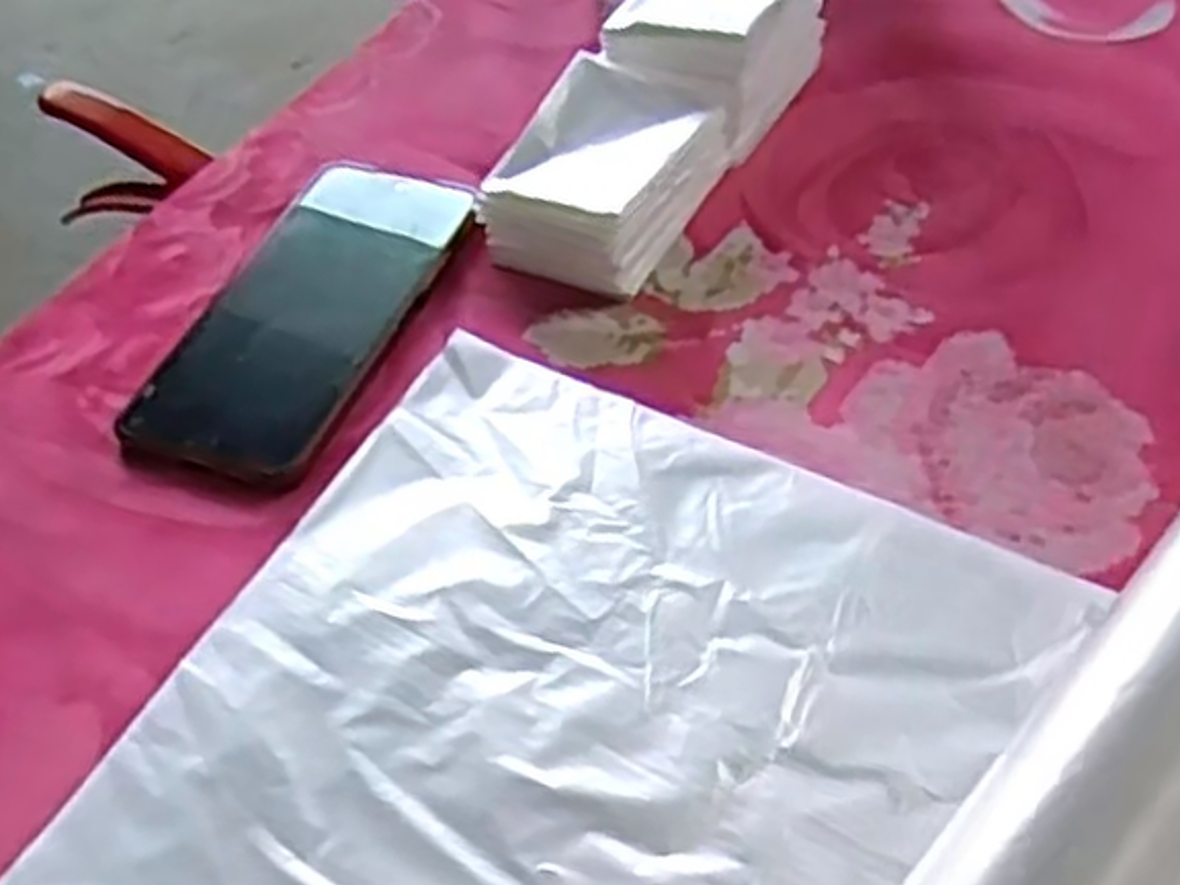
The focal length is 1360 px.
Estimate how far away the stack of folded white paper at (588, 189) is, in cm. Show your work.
Edge pixels: (673, 84), (533, 274)
Actual span parallel to the image plane ≈ 9.3 cm
Span in pixels = √((673 − 533)² + (274 − 84)²) = 236 px
Depth = focal length × actual span ÷ span in pixels = 1360 × 9.3 ÷ 236 = 53.6 cm
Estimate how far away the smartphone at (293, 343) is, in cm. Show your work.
Edge pixels: (420, 178), (196, 466)
Actual span parallel to the image plane ≈ 14.2 cm
Span in pixels = √((420 − 196)² + (466 − 178)²) = 365 px
Depth = focal length × actual span ÷ span in pixels = 1360 × 14.2 ÷ 365 = 52.9 cm
